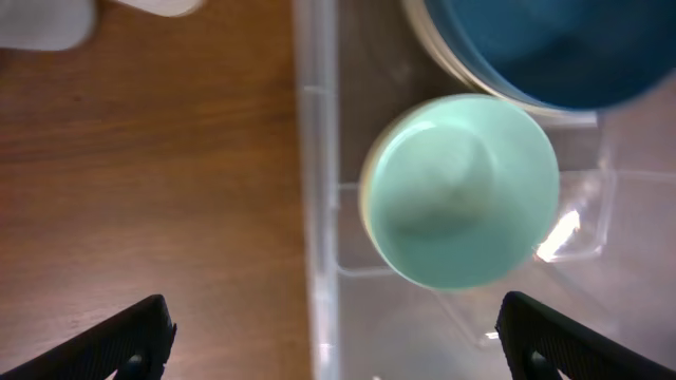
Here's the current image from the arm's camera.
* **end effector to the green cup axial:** 6 in
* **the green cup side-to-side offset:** 3 in to the right
